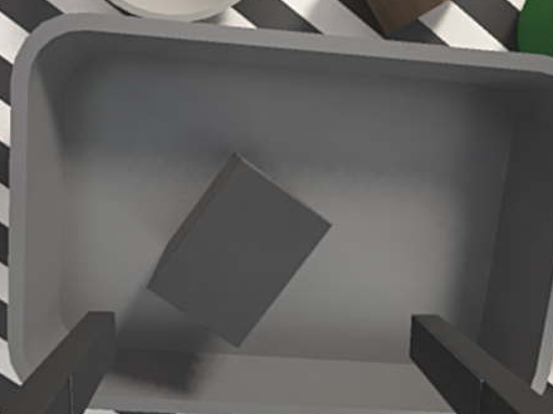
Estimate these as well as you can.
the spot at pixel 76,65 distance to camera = 14.2 centimeters
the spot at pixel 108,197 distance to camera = 15.8 centimeters
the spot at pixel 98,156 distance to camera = 15.3 centimeters
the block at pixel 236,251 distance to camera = 12.4 centimeters
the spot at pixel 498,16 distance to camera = 17.5 centimeters
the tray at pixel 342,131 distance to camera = 17.1 centimeters
